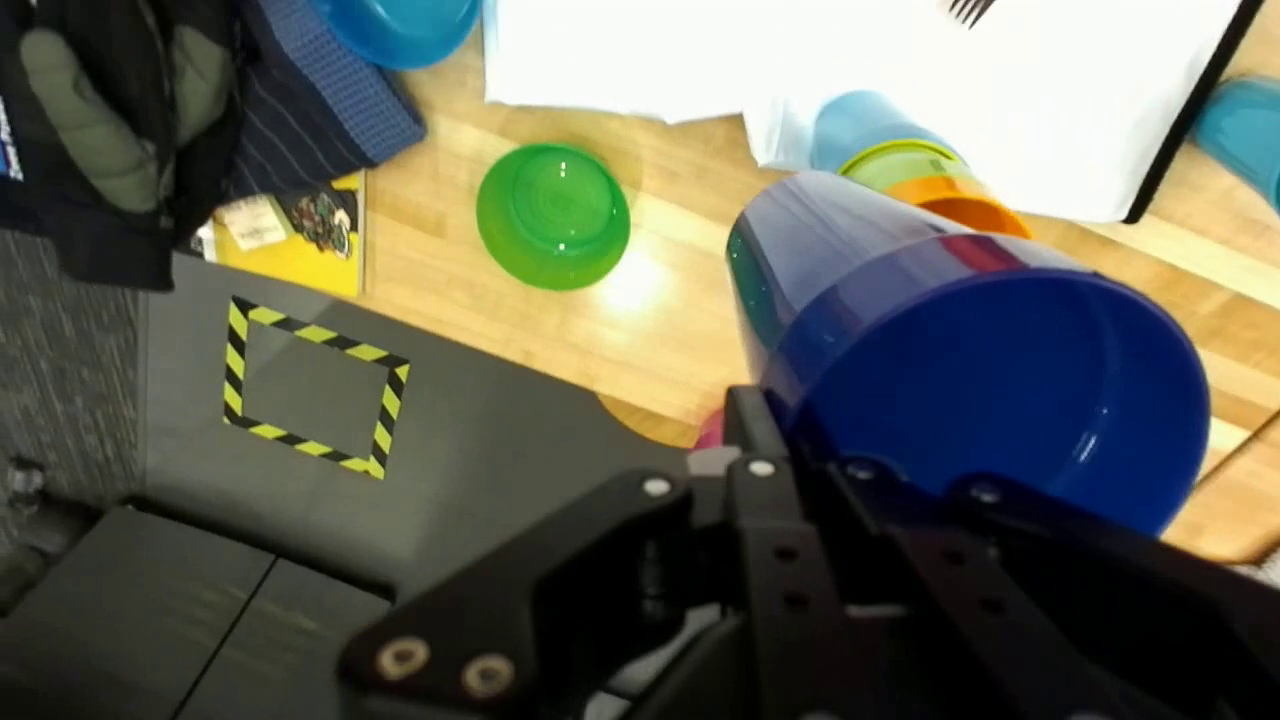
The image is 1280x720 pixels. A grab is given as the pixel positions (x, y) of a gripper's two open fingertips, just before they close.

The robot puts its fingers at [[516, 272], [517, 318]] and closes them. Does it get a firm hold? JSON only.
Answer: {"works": false, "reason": "misses"}

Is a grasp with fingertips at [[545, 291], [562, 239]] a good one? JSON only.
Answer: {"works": true}

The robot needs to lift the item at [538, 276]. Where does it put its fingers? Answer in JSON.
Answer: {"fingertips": [[594, 235], [633, 255]]}

